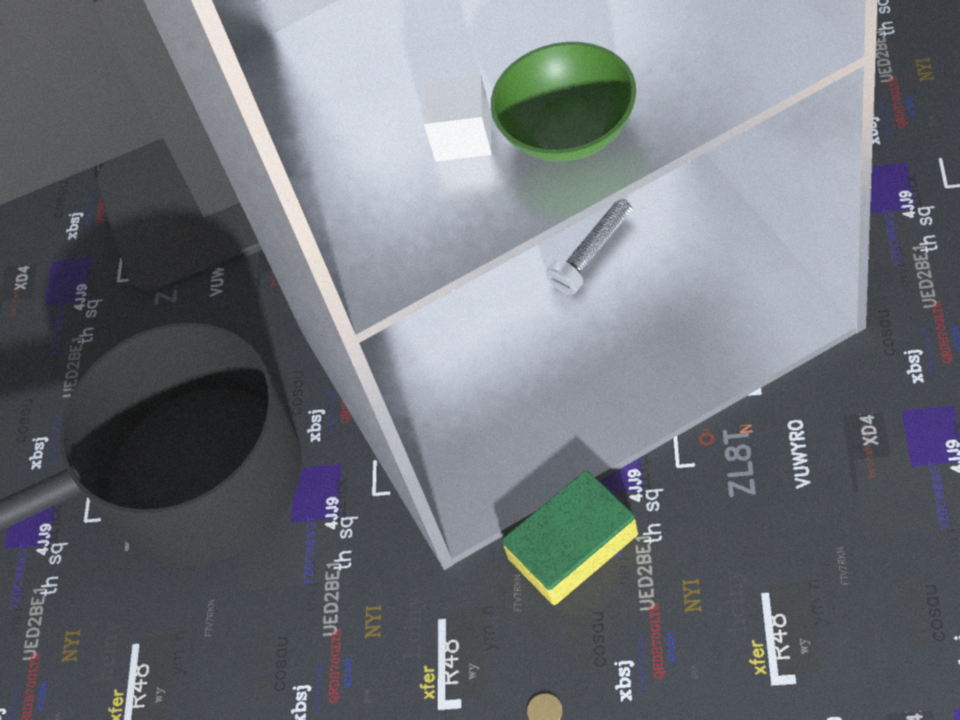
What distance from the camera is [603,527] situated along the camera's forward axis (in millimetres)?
1224

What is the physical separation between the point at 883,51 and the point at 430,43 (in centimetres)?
52.3

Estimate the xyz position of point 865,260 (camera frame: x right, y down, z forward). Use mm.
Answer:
(289, -74, 1236)

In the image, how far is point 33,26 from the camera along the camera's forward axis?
4.238 ft

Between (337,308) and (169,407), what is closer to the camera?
(337,308)

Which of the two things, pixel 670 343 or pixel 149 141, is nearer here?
pixel 670 343

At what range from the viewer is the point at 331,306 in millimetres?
970

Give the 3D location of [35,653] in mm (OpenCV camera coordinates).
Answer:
(-346, 229, 1287)

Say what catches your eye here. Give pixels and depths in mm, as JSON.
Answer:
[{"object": "bowl", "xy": [563, 100], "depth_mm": 1068}, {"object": "pot", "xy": [175, 446], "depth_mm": 1364}]

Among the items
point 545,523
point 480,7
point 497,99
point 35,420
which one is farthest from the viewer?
point 35,420

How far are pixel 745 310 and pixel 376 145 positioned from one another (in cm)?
39.1

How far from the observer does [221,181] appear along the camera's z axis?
1459mm

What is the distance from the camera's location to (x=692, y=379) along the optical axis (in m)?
1.307

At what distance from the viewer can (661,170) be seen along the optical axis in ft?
3.386

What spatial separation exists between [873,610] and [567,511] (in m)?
0.233

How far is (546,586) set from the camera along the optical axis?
1207 millimetres

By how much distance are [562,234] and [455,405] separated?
0.607 ft

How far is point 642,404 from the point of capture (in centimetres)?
130.2
